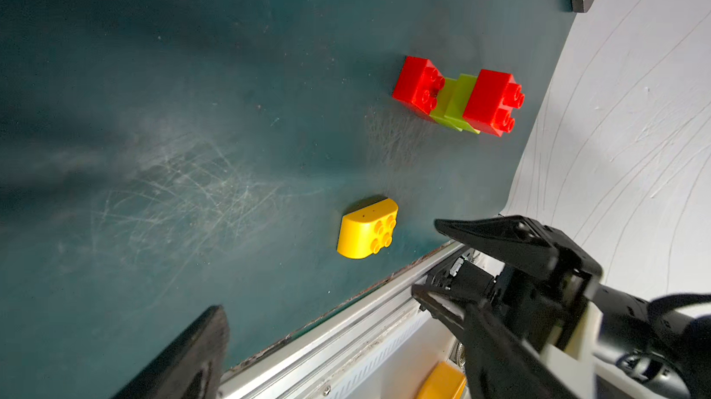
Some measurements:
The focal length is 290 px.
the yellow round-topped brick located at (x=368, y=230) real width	52mm
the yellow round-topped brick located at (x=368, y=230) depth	228mm
